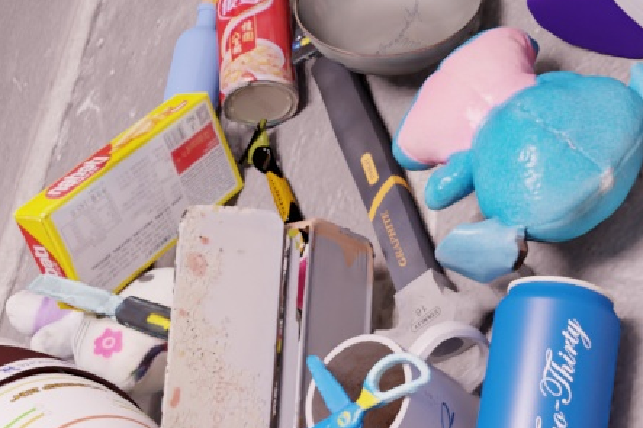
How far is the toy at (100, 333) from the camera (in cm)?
110.8
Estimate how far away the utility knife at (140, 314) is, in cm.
100.8
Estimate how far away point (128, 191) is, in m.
1.058
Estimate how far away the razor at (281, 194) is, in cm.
109.6
